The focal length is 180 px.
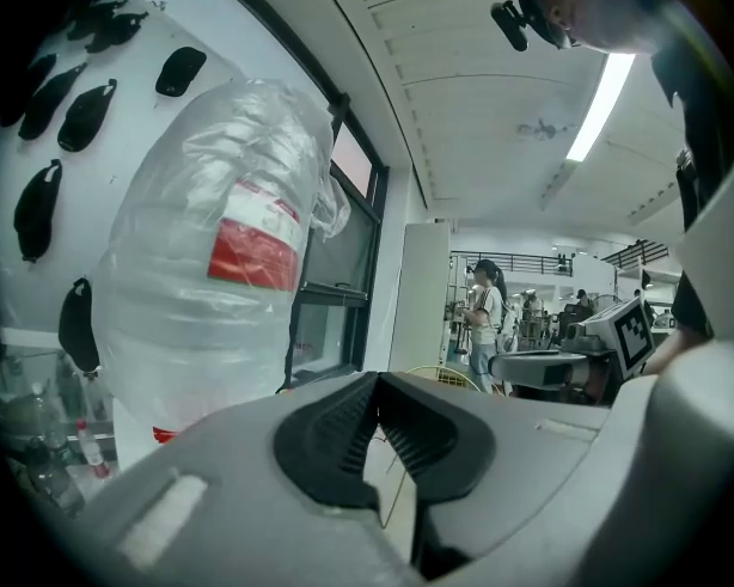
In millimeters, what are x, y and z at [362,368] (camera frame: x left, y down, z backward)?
(42, 720, -1661)

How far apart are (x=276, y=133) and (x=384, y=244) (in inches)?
64.17

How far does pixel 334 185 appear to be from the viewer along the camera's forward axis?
0.31 meters

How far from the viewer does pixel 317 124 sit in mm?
197

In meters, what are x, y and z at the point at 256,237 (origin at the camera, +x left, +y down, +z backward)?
(0.110, -0.055, -0.159)

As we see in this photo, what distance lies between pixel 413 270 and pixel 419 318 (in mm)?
429

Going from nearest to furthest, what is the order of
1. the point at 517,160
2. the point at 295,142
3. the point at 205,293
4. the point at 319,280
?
the point at 205,293, the point at 295,142, the point at 319,280, the point at 517,160

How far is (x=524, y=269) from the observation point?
579.8cm

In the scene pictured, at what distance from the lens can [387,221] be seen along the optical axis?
174.2 cm

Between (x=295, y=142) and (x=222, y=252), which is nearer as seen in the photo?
(x=222, y=252)

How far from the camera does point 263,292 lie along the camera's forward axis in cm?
18.1

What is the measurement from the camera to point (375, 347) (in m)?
1.62

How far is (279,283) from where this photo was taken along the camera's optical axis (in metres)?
0.21

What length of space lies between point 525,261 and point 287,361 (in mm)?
8560

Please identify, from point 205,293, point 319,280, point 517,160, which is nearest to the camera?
point 205,293

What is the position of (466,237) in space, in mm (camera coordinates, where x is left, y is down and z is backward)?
(-4359, -2439, -7051)

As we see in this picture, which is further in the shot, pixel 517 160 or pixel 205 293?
pixel 517 160

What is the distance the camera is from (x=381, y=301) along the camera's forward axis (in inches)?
65.68

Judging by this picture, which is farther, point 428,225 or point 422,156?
point 422,156

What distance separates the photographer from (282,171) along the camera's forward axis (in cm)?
17.3

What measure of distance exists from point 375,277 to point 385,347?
65.4cm

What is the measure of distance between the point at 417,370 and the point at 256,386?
1463mm

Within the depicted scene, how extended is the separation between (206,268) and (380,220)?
179.3cm
